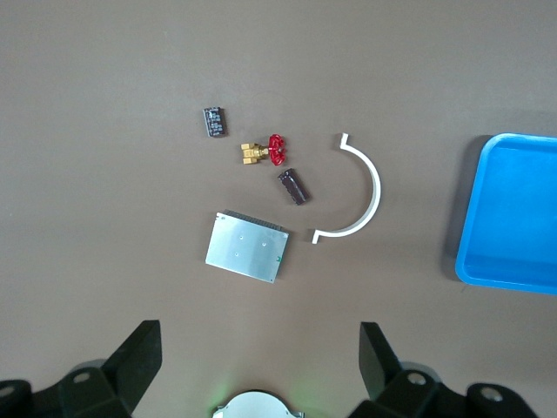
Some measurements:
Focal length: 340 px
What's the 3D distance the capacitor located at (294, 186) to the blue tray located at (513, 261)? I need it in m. 0.421 m.
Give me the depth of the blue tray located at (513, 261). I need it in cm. 60.6 cm.
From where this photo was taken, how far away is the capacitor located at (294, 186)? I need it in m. 0.585 m.
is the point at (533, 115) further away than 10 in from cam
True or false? True.
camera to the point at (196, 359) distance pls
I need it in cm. 69.5 cm.
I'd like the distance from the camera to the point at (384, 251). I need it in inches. 24.4 in.
